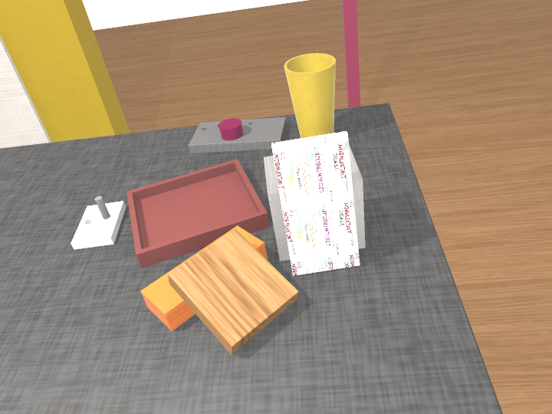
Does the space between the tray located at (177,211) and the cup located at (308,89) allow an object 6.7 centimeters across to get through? yes
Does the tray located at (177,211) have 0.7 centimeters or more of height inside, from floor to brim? yes
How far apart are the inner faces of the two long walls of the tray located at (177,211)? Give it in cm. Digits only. 11.9
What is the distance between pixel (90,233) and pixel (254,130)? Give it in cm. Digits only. 27.7
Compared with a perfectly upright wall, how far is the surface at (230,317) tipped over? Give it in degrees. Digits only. 69
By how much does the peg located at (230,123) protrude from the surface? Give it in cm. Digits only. 1.8
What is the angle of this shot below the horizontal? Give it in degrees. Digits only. 37
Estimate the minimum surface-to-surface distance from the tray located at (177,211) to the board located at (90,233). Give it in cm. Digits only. 0.7
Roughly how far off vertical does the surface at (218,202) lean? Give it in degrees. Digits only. 90
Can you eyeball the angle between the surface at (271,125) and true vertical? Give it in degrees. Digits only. 90
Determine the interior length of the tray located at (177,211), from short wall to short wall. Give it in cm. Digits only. 13.7
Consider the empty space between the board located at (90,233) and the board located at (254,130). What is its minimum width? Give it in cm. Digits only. 13.8
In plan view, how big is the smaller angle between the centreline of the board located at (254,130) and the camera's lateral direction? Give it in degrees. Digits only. 7
